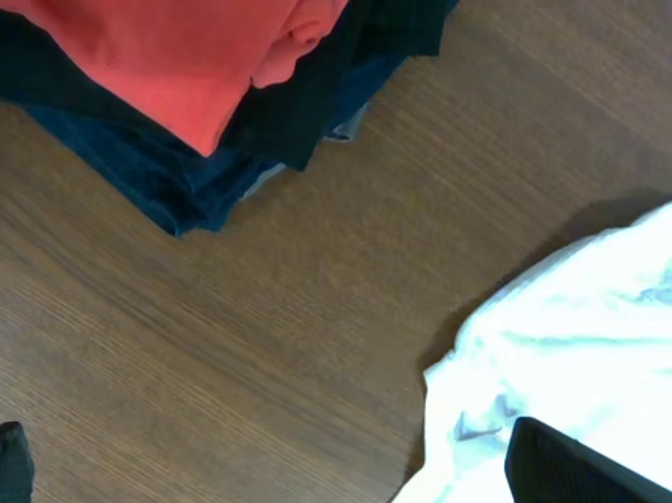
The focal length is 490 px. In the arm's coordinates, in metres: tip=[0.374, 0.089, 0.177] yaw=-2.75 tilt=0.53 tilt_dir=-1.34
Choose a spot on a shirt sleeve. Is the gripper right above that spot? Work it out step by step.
Shirt sleeve: at (635, 333)
Where the gripper would land: (241, 355)
Gap right in the image ≈ 0.246 m
Gap up in the image ≈ 0.013 m
Image right, in the arm's axes = (cos(yaw), sin(yaw)) = (cos(-2.75), sin(-2.75)) = (-0.924, -0.382)
Image up, in the arm's axes = (-sin(yaw), cos(yaw)) = (0.382, -0.924)
Move = gap right × image right + gap up × image up = 0.246 × (-0.924, -0.382) + 0.013 × (0.382, -0.924) = (-0.222, -0.106) m
Target = tip + move = (0.374, 0.089) + (-0.222, -0.106) = (0.152, -0.017) m
Distance to move = √((-0.222)² + (-0.106)²) = 0.246 m
Lined up (within 0.02 m)? 0.246 ≥ 0.02, so no
